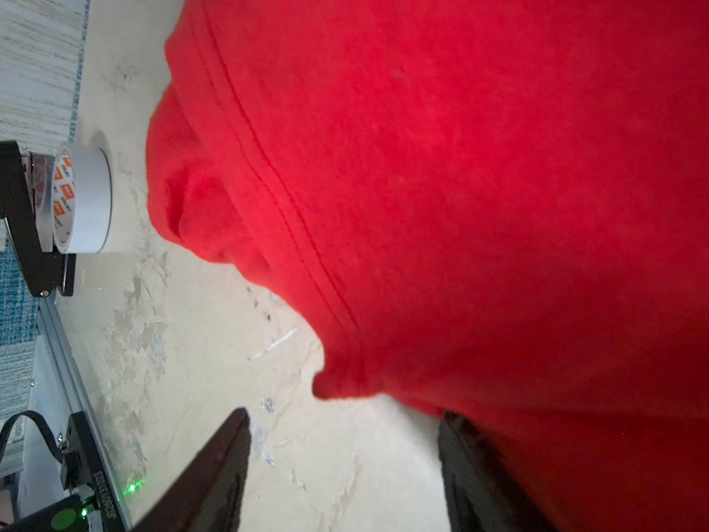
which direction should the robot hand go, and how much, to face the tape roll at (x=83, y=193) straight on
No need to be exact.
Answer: 8 inches left; 0 inches up
